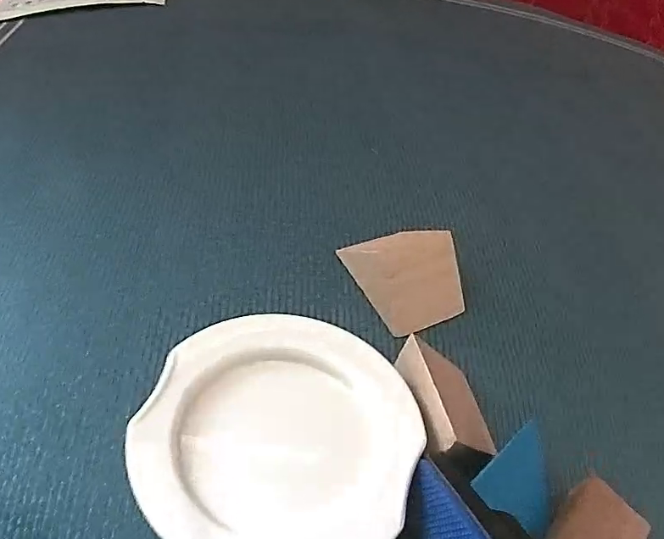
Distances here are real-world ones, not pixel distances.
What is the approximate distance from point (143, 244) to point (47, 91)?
0.138 m

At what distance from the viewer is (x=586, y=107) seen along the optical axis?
0.316 m

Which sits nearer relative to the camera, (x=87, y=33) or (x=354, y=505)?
(x=354, y=505)

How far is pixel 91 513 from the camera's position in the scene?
10.8 centimetres

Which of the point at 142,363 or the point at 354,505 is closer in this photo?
the point at 354,505

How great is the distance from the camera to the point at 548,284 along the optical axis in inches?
7.55

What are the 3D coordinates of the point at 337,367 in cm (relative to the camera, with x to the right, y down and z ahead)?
(0.2, 2.3, 12.3)

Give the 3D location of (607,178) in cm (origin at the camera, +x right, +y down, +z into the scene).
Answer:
(15.4, -5.0, 25.7)

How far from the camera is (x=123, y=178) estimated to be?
0.638 ft

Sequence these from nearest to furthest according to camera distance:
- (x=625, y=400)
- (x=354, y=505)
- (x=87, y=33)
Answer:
(x=354, y=505) → (x=625, y=400) → (x=87, y=33)

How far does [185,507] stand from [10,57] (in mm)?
303

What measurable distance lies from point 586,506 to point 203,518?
98 mm

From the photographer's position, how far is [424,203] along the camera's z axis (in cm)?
21.0

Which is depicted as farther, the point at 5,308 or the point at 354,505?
the point at 5,308

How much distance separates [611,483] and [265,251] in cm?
14.0

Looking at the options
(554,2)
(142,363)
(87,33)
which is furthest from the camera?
(554,2)

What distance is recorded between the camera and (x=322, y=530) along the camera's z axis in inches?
3.88

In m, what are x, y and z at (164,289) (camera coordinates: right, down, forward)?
(-0.053, 0.006, 0.160)

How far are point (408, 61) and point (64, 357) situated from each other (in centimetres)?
26.3

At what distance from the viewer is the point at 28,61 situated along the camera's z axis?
261mm

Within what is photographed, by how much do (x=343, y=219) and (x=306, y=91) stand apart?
0.321 ft

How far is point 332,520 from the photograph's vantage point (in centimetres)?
10.0

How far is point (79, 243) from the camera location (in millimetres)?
168
